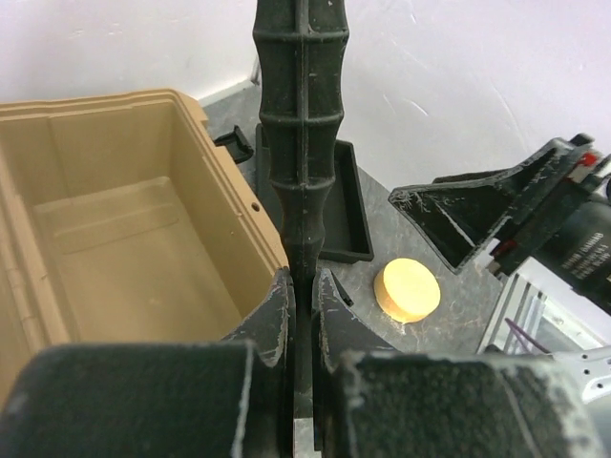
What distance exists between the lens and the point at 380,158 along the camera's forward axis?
82.9 cm

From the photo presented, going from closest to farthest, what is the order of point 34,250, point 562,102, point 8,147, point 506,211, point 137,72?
point 506,211
point 34,250
point 8,147
point 562,102
point 137,72

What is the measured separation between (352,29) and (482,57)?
9.81 inches

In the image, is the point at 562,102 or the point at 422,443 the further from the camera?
the point at 562,102

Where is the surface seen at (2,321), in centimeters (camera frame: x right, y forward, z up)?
(-23.8, 28.6, -7.0)

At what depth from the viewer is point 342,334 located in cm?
8.4

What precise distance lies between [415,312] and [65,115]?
1.849ft

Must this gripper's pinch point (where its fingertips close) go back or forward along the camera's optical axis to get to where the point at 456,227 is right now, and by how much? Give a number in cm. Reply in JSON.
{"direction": "forward", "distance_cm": 11.0}

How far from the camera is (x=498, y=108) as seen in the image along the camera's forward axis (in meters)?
0.635

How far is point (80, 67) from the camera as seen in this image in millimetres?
538

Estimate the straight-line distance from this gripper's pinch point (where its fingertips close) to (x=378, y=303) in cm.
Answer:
51.5

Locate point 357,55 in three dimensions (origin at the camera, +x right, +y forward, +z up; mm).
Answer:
(91, 736, 345)

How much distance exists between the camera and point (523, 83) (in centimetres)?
59.3

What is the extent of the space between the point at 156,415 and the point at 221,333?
0.519 meters

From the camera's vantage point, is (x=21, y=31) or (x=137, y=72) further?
(x=137, y=72)

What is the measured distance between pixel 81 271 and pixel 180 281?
129 millimetres

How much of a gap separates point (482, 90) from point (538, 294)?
447 millimetres

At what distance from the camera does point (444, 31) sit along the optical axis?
623mm

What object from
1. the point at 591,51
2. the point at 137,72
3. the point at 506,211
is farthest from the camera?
the point at 137,72

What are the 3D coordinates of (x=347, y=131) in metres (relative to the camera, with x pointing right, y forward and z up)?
(0.081, 0.843, 0.223)

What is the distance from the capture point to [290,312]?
0.337 ft

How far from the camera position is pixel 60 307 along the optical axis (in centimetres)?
35.0

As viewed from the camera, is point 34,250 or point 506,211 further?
point 34,250

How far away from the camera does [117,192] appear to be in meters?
0.582

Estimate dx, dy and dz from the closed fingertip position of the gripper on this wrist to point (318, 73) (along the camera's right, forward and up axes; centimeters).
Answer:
(0.4, -5.8, 5.8)

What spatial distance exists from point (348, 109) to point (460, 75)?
24.4 centimetres

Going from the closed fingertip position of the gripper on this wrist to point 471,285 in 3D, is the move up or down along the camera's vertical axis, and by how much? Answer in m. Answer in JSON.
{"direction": "down", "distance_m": 0.091}
